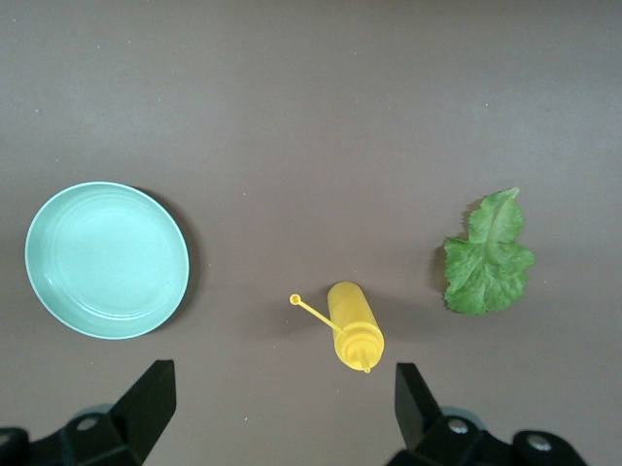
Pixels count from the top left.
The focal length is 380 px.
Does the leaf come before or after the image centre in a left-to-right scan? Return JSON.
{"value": "after"}
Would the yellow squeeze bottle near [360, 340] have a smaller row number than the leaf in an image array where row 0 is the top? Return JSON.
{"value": "no"}
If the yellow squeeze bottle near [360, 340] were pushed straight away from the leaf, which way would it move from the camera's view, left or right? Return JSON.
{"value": "left"}
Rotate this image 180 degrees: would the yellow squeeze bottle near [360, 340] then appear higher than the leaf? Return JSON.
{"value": "yes"}
